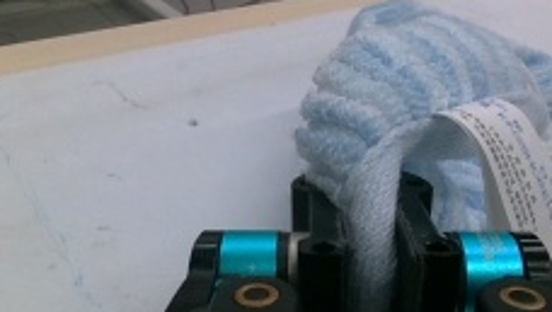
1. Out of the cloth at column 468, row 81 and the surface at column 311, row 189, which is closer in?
The surface at column 311, row 189.
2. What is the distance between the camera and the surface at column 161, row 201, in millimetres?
244 mm.
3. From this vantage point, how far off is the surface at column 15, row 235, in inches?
8.7 in.
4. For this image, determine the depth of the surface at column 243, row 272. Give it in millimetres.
85 mm.
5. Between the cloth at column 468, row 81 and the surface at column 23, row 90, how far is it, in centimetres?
25.4 cm.
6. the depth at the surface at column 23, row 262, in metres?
0.209 m.
